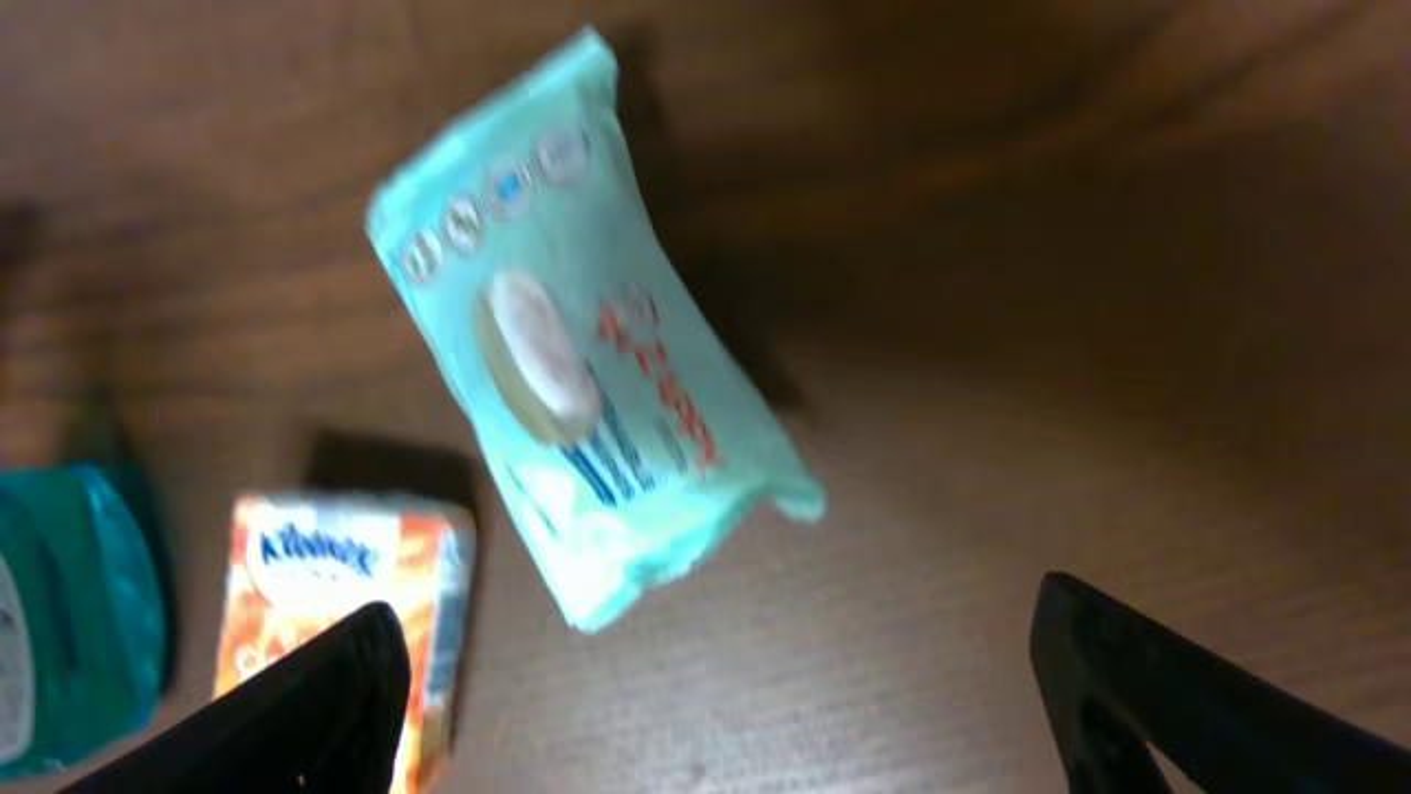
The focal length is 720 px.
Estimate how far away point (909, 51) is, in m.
0.195
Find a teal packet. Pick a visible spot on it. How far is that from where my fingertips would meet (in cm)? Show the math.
Where the fingertips would meet: pixel (697, 656), depth ≈ 9.5 cm
Teal packet: pixel (585, 353), depth ≈ 15.8 cm
Ahead = object depth − fingertip depth = 15.8 − 9.5 = 6.3 cm
Right of the fingertips ≈ -2.5 cm
Down from the fingertips ≈ -4.4 cm
Distance = √(ahead² + right² + down²) = √(6.3² + (-2.5)² + (-4.4)²) = 8.1 cm
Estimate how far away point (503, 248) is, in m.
0.161
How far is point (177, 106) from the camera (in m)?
0.211
